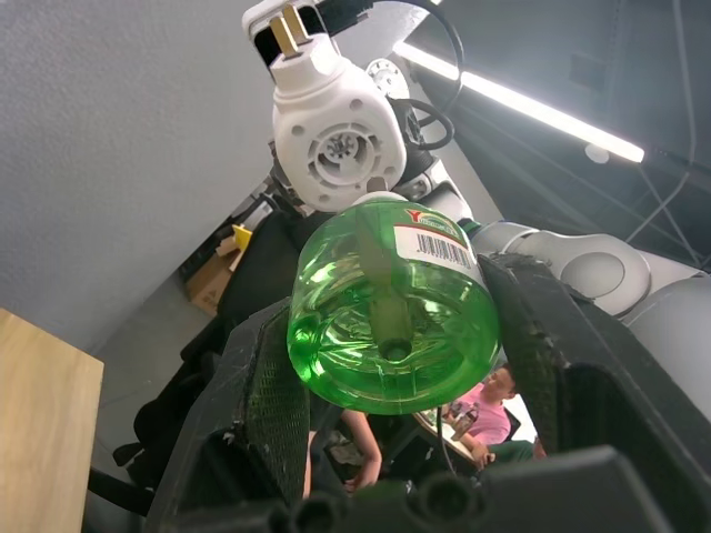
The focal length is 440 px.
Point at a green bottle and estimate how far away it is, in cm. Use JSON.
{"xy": [393, 327], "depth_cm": 8.8}
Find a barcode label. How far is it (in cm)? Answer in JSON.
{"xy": [418, 243], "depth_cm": 8.8}
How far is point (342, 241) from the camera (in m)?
0.096
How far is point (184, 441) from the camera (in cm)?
6.5
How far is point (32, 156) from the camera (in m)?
0.540
